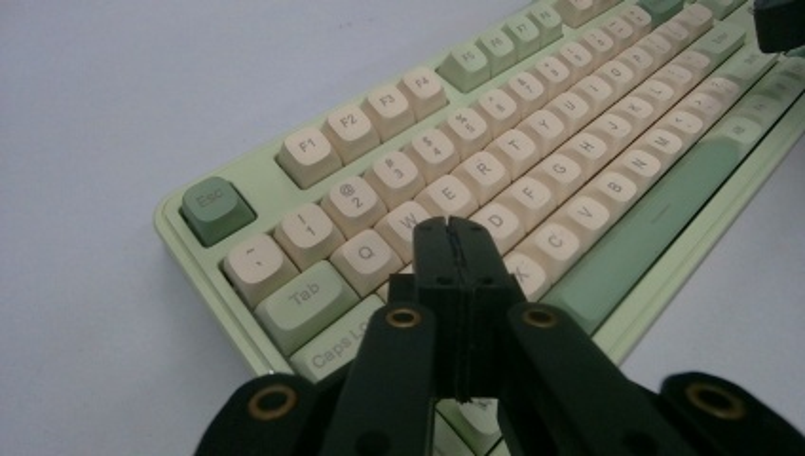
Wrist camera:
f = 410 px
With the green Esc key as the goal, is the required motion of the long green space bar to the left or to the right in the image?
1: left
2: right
1: left
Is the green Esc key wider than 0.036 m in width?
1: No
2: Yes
1: No
